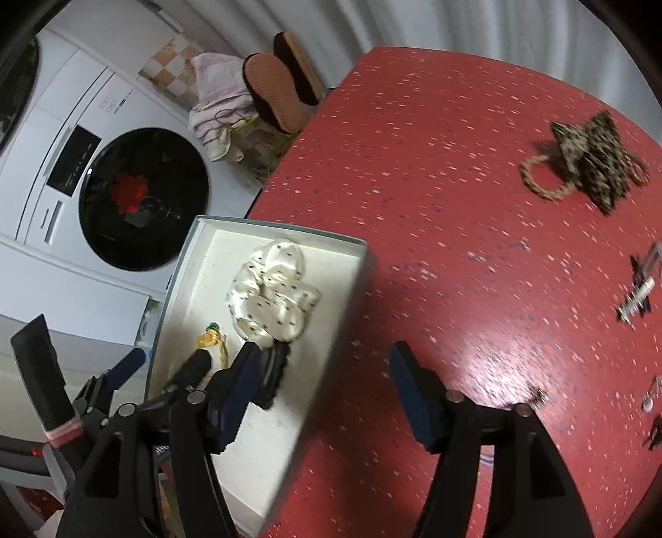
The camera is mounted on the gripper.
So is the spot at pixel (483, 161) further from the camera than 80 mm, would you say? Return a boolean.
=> True
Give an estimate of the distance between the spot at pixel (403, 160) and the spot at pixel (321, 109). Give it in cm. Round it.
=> Approx. 15 cm
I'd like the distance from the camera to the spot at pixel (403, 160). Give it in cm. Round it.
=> Approx. 21 cm
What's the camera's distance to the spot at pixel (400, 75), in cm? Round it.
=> Approx. 25 cm
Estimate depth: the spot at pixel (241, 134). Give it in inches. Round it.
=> Approx. 33 in
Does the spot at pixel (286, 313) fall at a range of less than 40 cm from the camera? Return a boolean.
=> True
